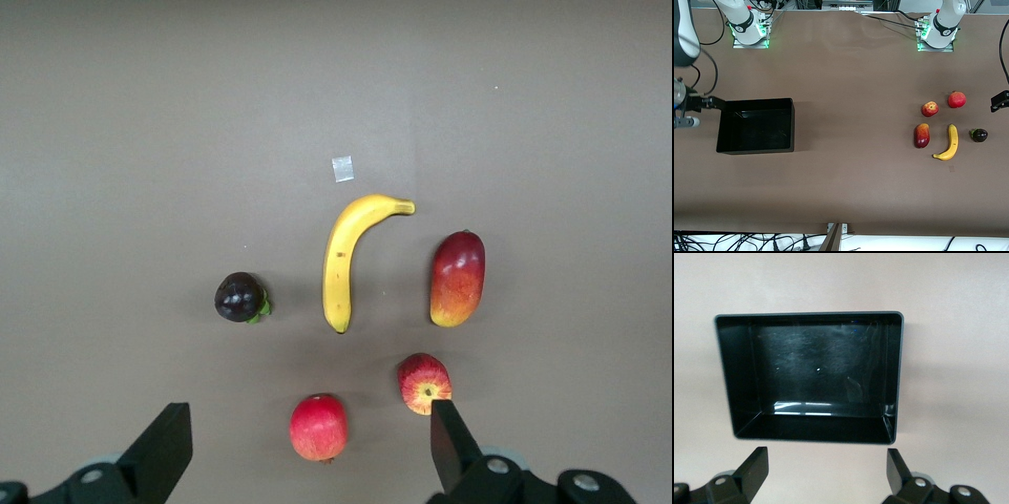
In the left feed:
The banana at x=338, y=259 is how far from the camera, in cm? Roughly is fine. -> roughly 49 cm
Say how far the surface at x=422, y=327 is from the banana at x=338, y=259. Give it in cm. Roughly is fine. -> roughly 15 cm
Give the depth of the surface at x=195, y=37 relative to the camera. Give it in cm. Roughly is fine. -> roughly 50 cm
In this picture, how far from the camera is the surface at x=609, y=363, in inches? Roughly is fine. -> roughly 21 in
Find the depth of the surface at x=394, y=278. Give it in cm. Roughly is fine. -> roughly 53 cm
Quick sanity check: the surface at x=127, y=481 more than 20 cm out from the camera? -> nope
